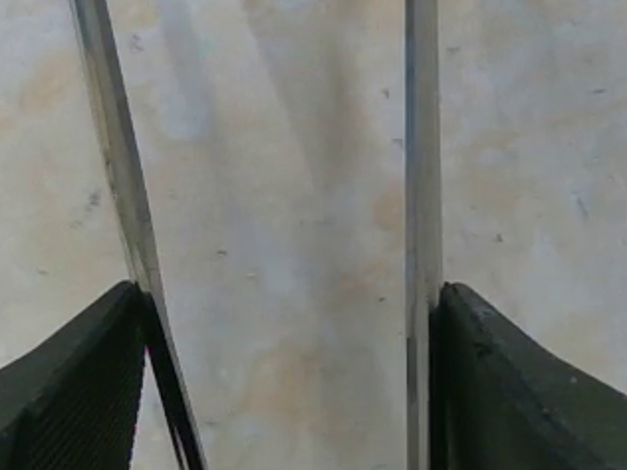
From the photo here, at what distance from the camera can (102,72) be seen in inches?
7.99

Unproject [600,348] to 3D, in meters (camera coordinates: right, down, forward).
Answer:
(0.062, 0.025, 0.190)

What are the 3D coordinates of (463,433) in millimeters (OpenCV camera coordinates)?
(21, 28, 126)

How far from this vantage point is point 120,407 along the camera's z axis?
0.403ft

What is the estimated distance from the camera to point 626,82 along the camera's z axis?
18.9cm

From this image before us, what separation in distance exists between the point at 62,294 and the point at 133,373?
7.7cm

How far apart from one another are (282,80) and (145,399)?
81 millimetres

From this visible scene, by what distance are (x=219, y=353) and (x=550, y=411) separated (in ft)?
0.385

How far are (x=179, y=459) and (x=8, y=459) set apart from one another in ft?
0.418

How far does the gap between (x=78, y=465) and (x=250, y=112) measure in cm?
11.4

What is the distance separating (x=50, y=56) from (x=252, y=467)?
10.9cm

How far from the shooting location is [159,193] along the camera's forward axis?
7.93 inches

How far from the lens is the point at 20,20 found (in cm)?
20.5

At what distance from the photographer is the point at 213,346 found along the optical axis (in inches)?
7.86

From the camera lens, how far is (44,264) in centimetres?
20.5

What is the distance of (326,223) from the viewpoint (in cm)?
19.7

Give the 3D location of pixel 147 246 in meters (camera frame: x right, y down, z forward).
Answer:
(-0.039, 0.003, 0.202)

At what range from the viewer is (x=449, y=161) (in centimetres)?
19.3
